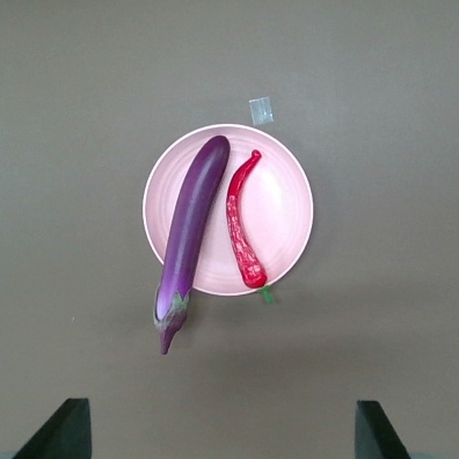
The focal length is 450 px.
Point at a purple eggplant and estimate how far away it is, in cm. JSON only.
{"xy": [198, 189], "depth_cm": 50.1}
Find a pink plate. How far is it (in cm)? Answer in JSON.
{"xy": [276, 194], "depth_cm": 53.0}
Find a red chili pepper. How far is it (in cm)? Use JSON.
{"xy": [250, 267], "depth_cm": 51.0}
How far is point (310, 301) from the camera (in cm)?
54.3
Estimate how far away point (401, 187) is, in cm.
52.4
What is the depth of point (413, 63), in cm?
51.1
